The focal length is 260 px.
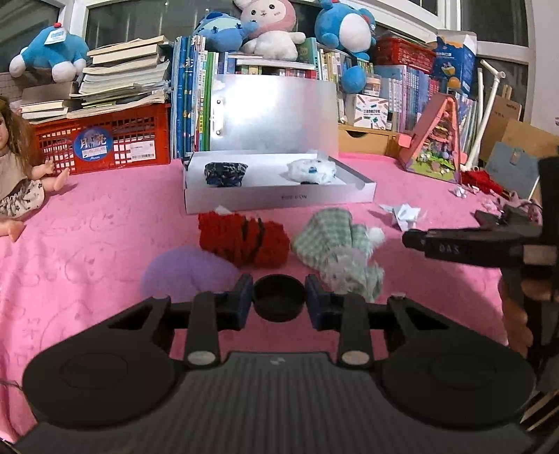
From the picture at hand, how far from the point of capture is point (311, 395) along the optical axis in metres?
0.047

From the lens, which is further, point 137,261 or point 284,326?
point 137,261

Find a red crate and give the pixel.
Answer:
(104, 139)

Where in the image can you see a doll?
(13, 174)

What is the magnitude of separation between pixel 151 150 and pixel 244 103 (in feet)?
0.783

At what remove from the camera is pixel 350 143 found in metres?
0.690

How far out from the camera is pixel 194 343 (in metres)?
0.065

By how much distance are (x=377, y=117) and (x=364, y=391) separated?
77.1 cm

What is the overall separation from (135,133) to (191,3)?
21.43 inches

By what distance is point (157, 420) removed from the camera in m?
0.036

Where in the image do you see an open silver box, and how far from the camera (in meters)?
(279, 200), 0.363 meters

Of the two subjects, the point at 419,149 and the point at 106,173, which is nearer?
the point at 106,173

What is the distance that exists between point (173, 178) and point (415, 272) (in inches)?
16.53

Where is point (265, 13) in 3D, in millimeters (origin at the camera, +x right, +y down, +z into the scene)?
(-38, -565, 549)

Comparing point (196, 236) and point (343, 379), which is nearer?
point (343, 379)

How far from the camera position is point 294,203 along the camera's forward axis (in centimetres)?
37.2

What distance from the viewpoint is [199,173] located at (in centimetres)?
45.6

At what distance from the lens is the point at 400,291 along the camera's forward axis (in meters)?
0.229

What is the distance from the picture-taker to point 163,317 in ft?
0.265

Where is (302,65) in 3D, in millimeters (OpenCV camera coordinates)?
(58, -391, 578)

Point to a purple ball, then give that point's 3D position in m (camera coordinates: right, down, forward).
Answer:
[184,275], at (-0.070, 0.041, 0.182)
